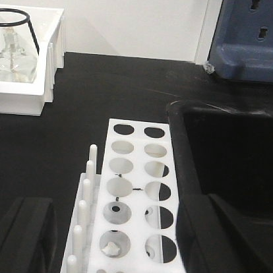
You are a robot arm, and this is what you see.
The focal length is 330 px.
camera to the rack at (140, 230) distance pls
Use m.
0.255

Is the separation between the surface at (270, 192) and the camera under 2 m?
Yes

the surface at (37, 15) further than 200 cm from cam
No

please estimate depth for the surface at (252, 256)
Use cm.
8.3

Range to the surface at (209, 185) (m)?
0.702

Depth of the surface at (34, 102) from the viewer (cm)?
50.4

